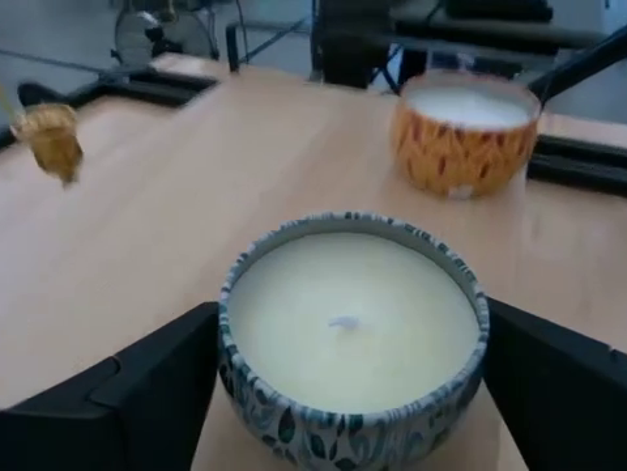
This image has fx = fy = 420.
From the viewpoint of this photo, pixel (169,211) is 186 mm away.
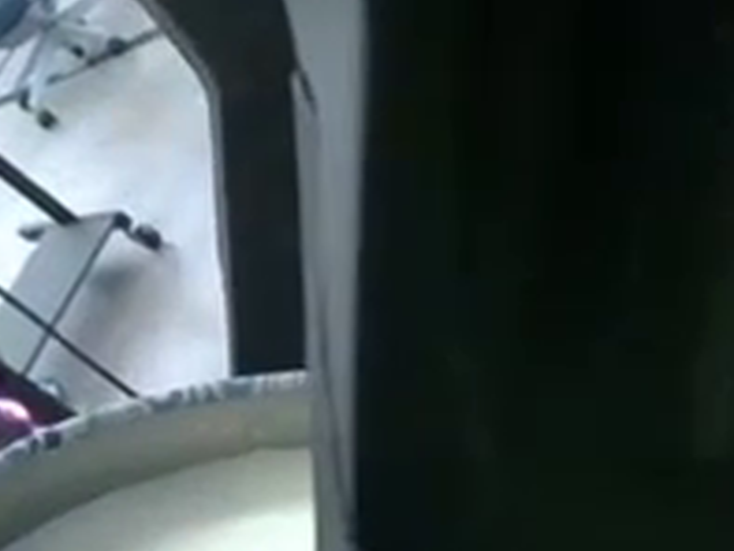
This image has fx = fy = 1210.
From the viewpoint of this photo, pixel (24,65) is 4243 mm away.
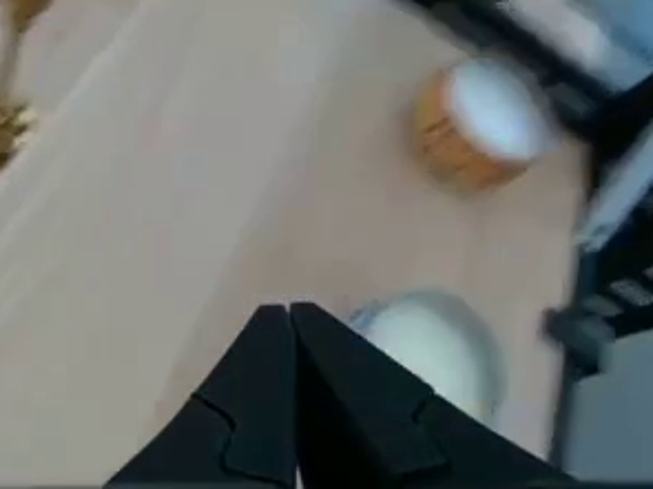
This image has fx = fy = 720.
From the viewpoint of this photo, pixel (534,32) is 689 mm away.
